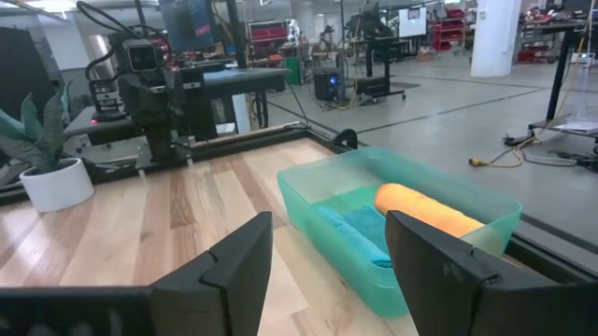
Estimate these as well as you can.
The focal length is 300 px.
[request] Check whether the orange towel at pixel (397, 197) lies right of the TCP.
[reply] Yes
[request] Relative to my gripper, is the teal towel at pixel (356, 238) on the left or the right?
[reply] Right, as far as I can tell.
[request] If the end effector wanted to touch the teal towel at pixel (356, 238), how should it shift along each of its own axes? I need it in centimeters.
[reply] It's 5 cm right, 13 cm down and 19 cm forward.
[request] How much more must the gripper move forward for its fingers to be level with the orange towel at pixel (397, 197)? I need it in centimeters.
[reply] Roughly 28 cm.
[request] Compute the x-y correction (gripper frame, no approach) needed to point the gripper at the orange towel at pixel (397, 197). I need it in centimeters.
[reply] Go 12 cm right and 12 cm down.
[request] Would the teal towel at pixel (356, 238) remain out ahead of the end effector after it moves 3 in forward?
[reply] Yes
